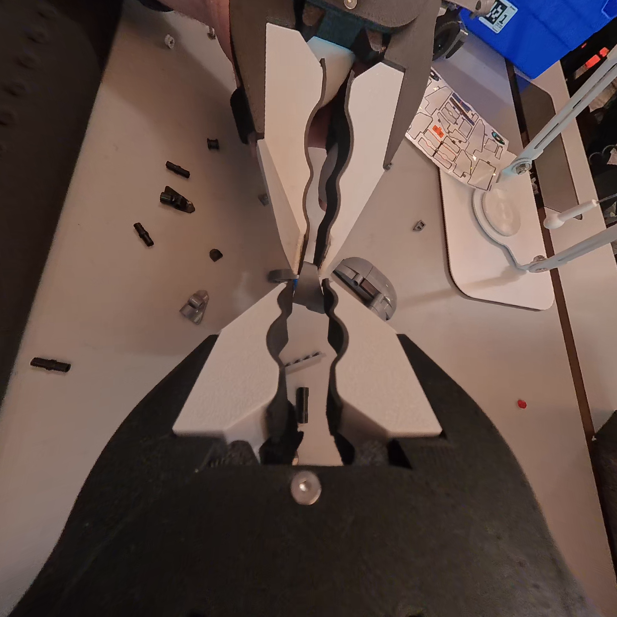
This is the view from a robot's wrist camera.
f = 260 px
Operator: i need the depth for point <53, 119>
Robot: ~0.160 metres.
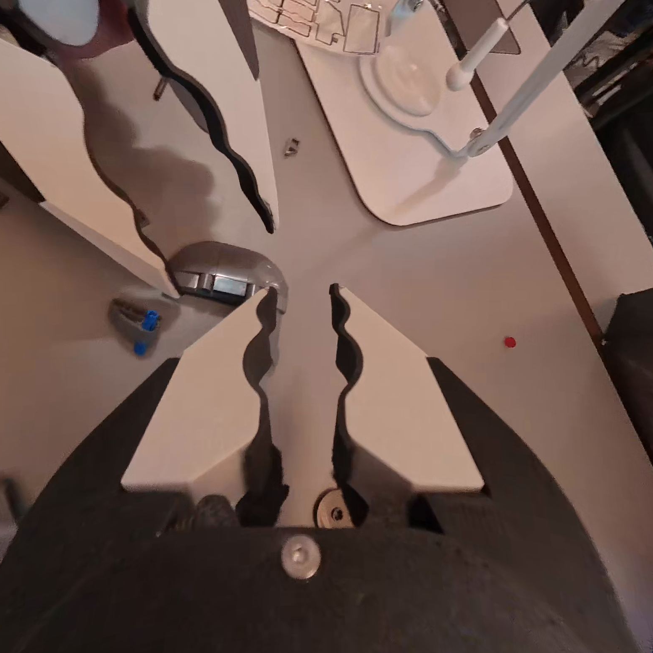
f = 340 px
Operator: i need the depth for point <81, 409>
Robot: ~0.142 metres.
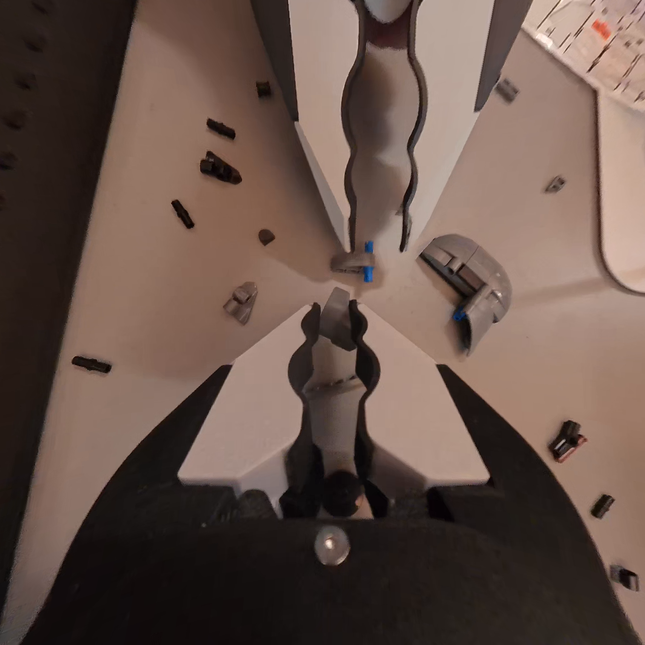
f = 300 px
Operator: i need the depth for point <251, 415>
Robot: ~0.077 metres.
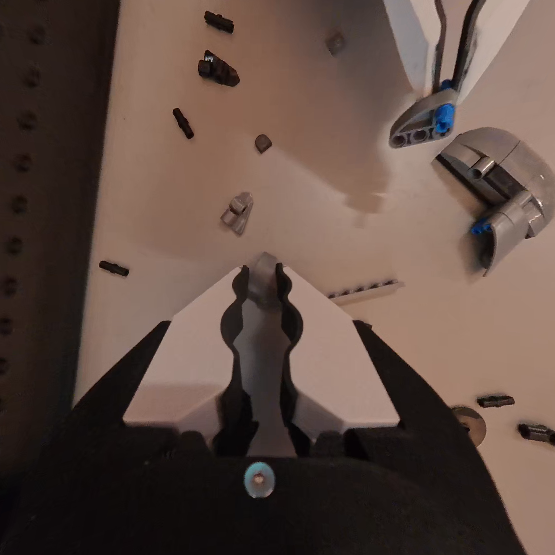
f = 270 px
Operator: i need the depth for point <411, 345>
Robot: ~0.155 metres.
